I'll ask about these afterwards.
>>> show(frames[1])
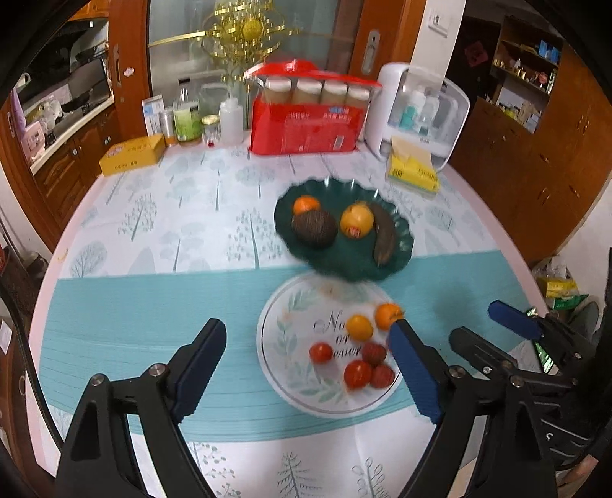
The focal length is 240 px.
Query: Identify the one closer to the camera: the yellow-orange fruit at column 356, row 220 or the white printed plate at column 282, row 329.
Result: The white printed plate, by the look of it.
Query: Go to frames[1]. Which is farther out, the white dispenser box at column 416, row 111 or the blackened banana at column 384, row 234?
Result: The white dispenser box.
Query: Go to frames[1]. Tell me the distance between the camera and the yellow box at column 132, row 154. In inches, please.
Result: It's roughly 17 inches from the lens.
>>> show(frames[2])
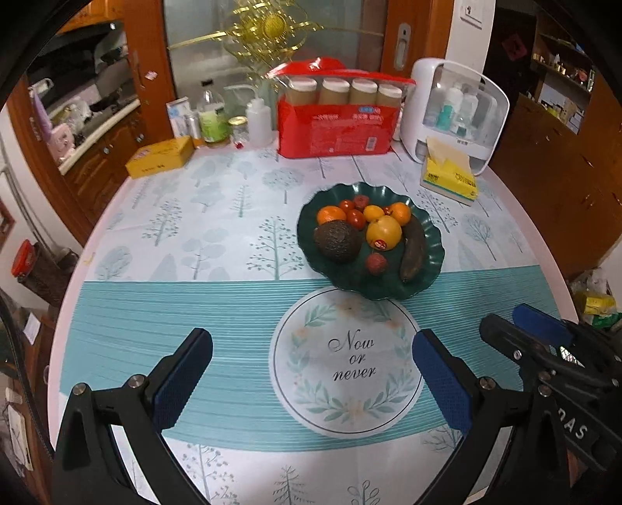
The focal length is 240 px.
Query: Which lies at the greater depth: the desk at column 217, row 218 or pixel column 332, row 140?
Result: My answer is pixel column 332, row 140.
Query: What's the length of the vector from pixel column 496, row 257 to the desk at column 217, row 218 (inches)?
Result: I'd say 22 inches.
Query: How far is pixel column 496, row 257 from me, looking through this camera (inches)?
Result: Maybe 15 inches.
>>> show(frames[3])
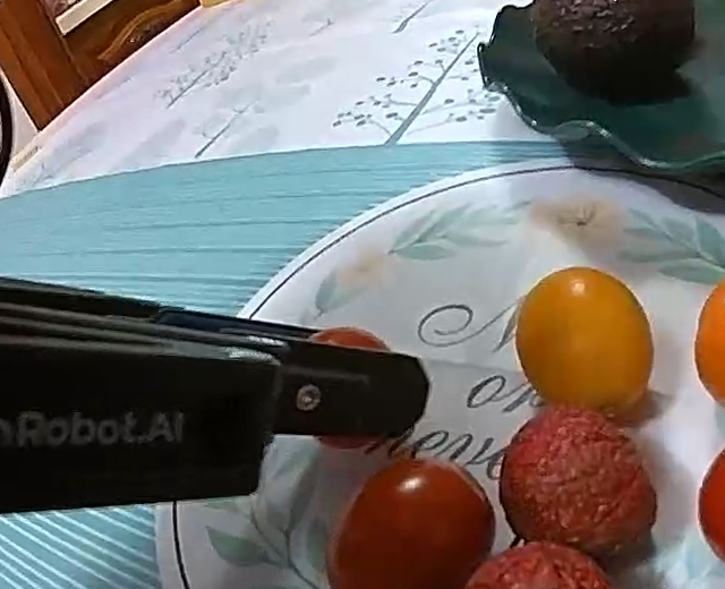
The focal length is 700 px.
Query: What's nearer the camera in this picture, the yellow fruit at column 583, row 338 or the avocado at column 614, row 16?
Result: The yellow fruit, by the look of it.
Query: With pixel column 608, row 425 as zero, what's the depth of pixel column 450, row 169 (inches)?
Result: It's 5 inches farther away.
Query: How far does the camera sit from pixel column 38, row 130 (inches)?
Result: Somewhere near 53 inches.
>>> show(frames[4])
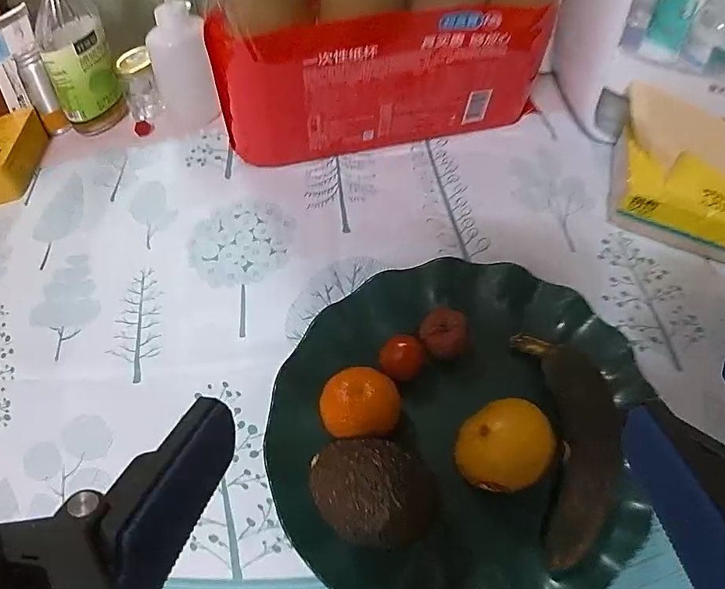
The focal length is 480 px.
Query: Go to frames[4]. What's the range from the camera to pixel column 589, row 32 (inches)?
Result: About 14 inches.
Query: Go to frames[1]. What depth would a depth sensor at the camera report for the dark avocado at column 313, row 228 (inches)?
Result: Maybe 13 inches.
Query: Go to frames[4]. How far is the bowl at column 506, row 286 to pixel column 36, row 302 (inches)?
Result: I get 15 inches.
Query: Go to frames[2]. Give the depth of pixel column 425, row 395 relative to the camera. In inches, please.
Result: Somewhere near 10 inches.
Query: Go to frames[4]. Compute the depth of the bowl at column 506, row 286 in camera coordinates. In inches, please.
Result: Depth: 13 inches.
